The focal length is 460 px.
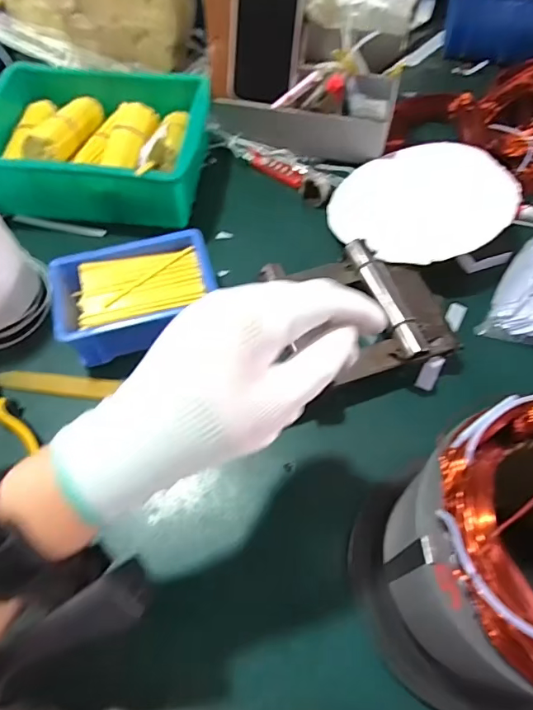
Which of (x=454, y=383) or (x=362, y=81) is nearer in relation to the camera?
(x=454, y=383)

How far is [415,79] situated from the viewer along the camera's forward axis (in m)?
0.71

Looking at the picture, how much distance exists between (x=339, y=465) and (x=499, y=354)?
0.669ft

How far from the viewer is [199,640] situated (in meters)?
0.34

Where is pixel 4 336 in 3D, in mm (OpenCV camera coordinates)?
(-262, -15, 480)

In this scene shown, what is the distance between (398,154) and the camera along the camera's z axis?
0.58 metres

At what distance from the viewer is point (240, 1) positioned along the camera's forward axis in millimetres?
554

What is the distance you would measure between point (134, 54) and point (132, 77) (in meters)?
0.05

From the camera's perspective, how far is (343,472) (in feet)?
1.27

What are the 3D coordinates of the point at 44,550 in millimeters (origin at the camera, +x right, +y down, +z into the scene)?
(-104, 93, 213)

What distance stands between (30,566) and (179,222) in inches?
16.28

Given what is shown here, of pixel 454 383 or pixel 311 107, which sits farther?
pixel 311 107

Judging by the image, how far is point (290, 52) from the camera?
57.3 cm

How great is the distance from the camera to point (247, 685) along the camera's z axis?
31.6 cm

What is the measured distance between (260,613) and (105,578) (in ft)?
0.53

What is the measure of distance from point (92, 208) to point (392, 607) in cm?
50.2

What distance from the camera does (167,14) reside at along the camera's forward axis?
0.62 meters

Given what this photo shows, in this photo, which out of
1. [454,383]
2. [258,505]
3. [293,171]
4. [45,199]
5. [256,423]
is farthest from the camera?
[293,171]

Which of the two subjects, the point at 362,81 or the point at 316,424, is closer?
the point at 316,424

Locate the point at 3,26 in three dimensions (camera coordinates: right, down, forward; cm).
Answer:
(-33.4, -41.5, 65.5)

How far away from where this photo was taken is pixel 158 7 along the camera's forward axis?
61.6 centimetres

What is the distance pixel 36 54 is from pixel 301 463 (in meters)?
0.62

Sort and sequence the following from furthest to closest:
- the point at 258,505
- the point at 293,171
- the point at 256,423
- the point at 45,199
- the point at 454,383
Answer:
the point at 293,171
the point at 45,199
the point at 454,383
the point at 258,505
the point at 256,423
